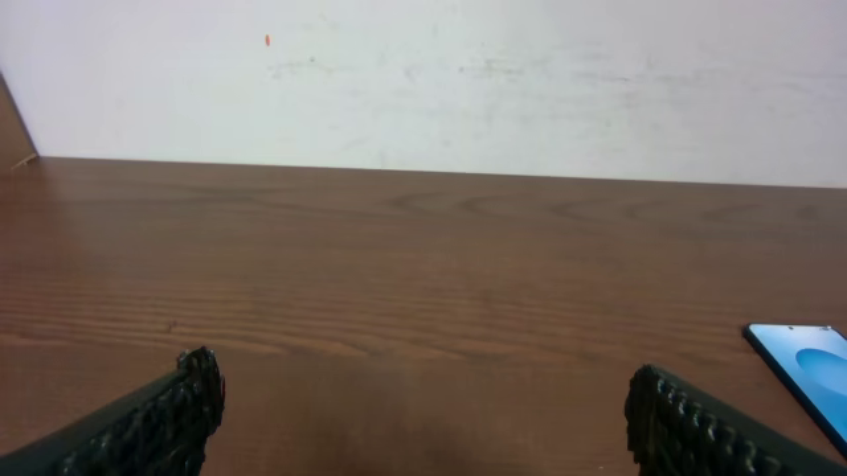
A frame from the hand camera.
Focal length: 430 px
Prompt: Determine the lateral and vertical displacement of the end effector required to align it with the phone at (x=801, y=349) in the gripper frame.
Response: Aligning the claw with the phone at (x=801, y=349) in the gripper's frame takes 11.5 in right and 5.9 in down.

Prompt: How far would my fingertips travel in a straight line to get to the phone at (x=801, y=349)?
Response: The straight-line distance between the gripper tips and the phone at (x=801, y=349) is 14.9 in.

